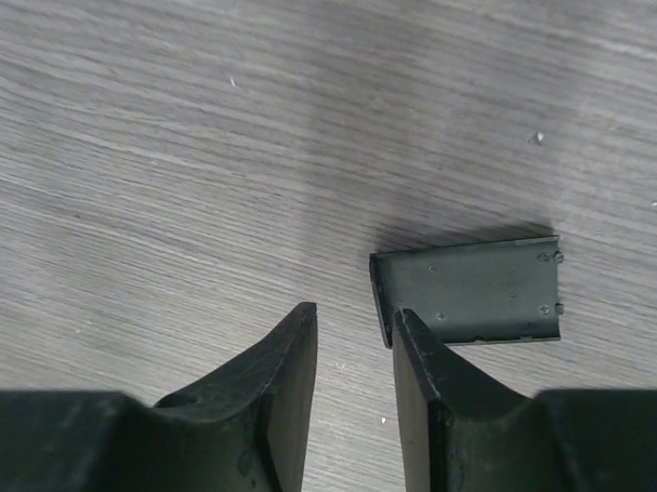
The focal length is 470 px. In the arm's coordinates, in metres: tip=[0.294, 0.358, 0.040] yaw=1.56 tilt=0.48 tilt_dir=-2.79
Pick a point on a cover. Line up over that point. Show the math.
Cover: pixel (470, 292)
Where the gripper would land: (365, 283)
Error right in the image ≈ 0.037 m
Error up in the image ≈ -0.002 m
Image right, in the arm's axes = (cos(yaw), sin(yaw)) = (cos(1.56), sin(1.56)) = (0.011, 1.000)
Image up, in the arm's axes = (-sin(yaw), cos(yaw)) = (-1.000, 0.011)
Move = error right * image right + error up * image up = 0.037 * (0.011, 1.000) + (-0.002) * (-1.000, 0.011) = (0.002, 0.037) m
New position = tip + move = (0.294, 0.358) + (0.002, 0.037) = (0.296, 0.395) m
Distance to move = sqrt(0.002^2 + 0.037^2) = 0.037 m
Lined up to begin with (within 0.02 m)? 0.037 >= 0.02, so no
